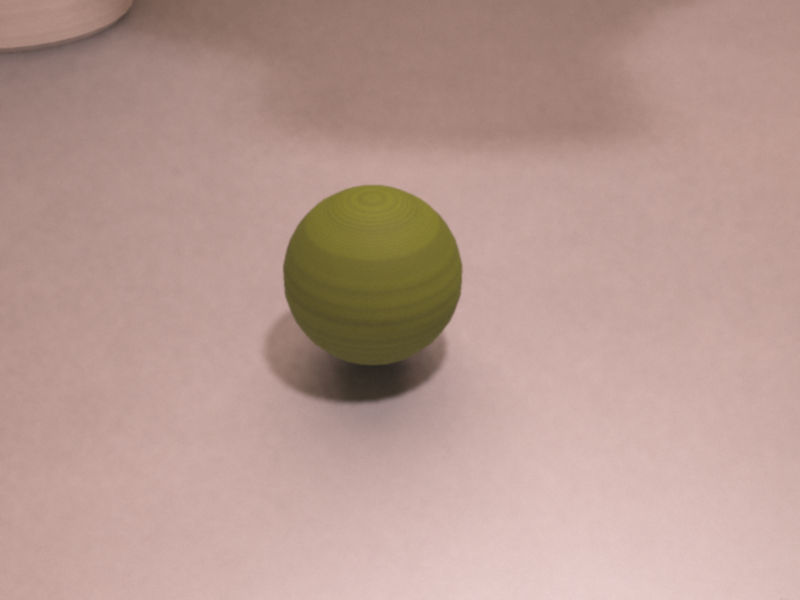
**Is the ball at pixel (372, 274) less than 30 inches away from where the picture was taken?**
yes

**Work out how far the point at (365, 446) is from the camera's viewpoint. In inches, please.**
12.5 inches, roughly.

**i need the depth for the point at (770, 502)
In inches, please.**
Roughly 11.8 inches.

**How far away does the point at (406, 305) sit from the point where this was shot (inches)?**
The point at (406, 305) sits about 12.4 inches away.

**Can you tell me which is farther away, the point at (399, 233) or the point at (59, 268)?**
The point at (59, 268) is further.

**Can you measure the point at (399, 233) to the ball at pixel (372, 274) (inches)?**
Close to 0.6 inches.

